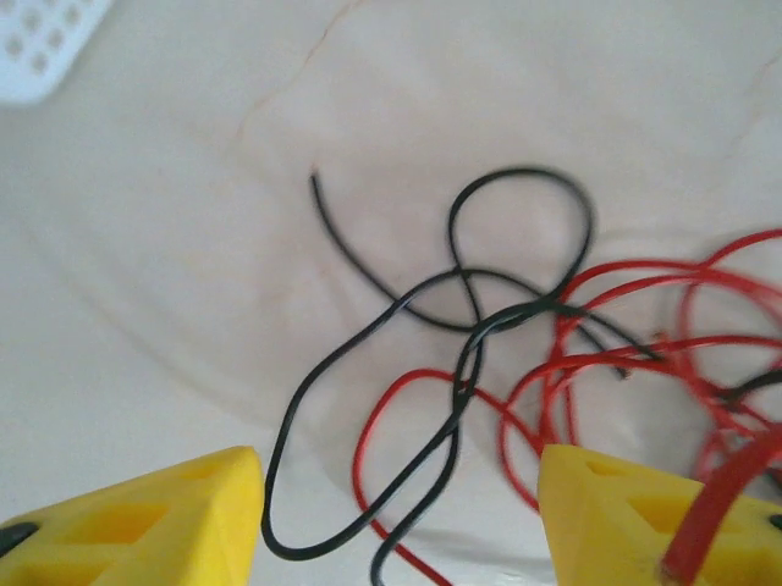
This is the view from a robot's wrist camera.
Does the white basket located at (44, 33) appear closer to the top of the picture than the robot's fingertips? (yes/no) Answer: yes
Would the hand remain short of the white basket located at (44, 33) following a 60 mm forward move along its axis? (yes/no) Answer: yes
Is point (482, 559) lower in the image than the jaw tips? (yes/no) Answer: yes
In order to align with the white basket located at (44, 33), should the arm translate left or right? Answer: left
